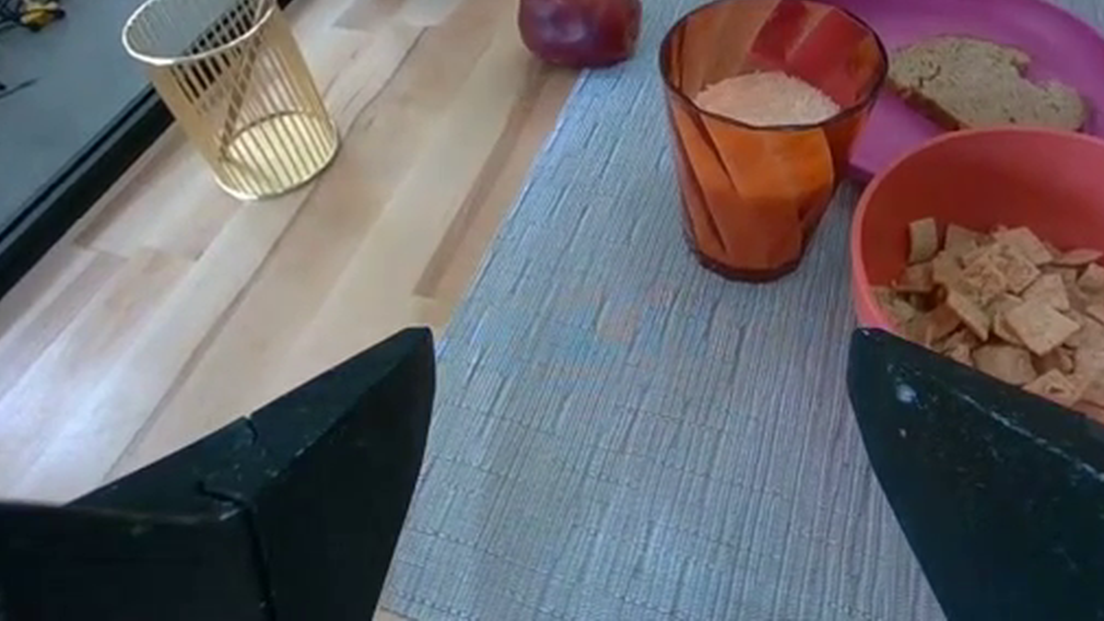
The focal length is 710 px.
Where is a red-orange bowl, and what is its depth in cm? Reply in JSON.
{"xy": [1056, 182], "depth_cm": 30.3}
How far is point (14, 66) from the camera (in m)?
2.145
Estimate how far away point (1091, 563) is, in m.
0.062
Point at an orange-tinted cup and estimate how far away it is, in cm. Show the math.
Pixel: (759, 173)
Opposite edges: (665, 95), (846, 167)
Span in the image = √((846 - 665)² + (167 - 95)²) = 195 px
Real span ≈ 7.9 cm
Depth = focal length · real span / span in the image = 710 · 7.9 / 195 = 28.8 cm
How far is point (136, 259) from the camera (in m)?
0.403
